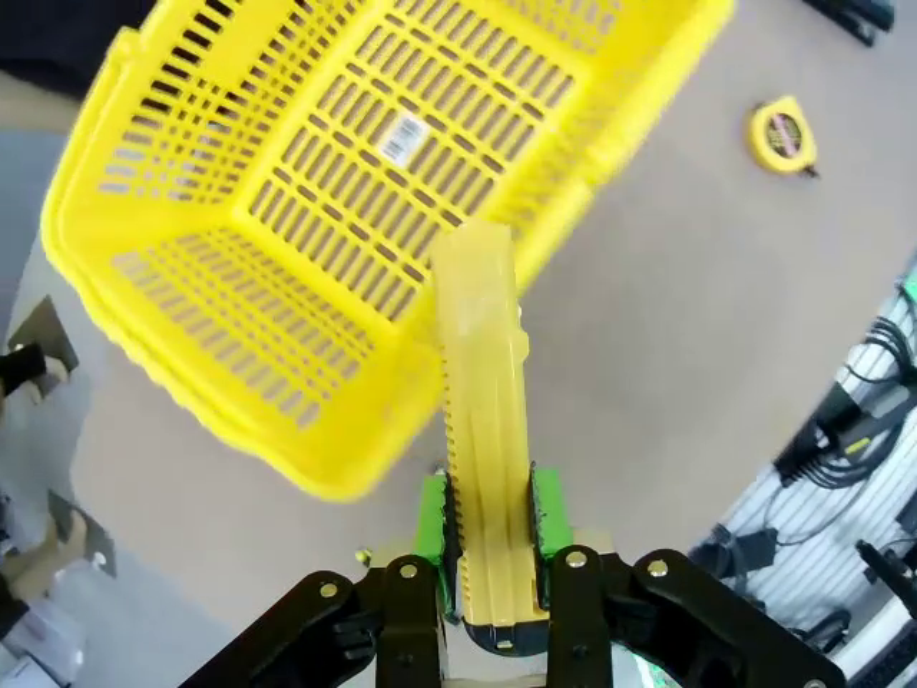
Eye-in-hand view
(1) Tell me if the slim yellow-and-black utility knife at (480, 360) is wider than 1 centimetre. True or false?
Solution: True
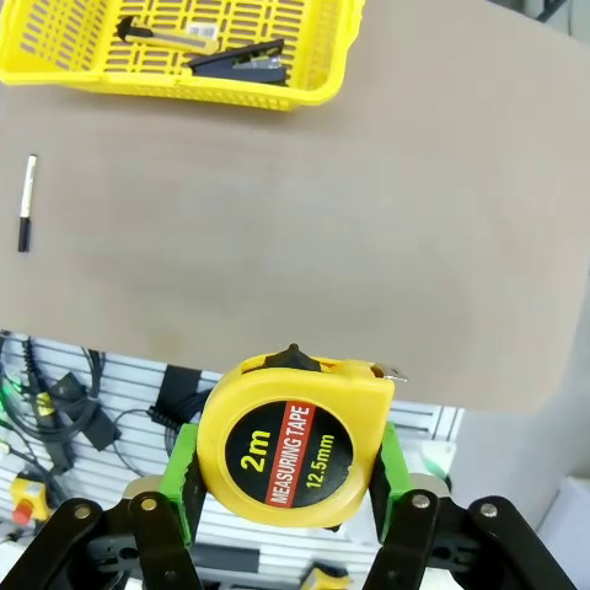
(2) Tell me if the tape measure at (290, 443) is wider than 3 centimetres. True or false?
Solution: True
